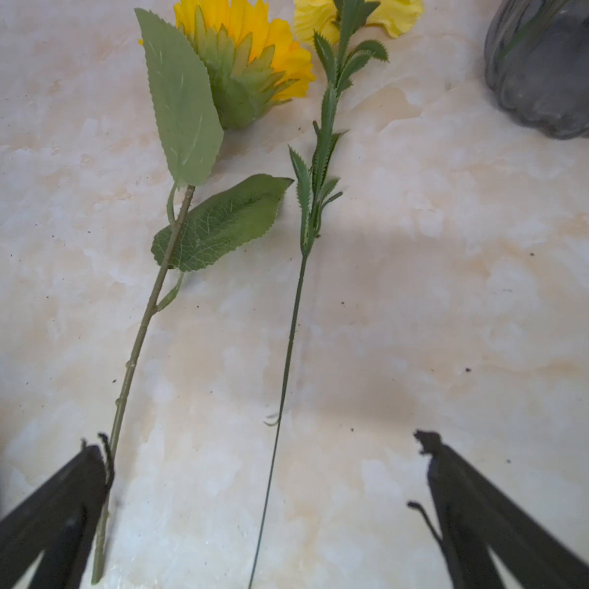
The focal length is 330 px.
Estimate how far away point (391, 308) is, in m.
0.18
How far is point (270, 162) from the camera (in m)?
0.22
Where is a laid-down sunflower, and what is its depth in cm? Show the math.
Location: (258, 64)
Opposite edges: (206, 66), (290, 28)
Span in pixels = sqrt((290 - 206)^2 + (66 - 28)^2) = 92 px
Actual span ≈ 4.8 cm
Distance = focal length * actual span / span in pixels = 330 * 4.8 / 92 = 17.2 cm
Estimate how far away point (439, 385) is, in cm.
16.9
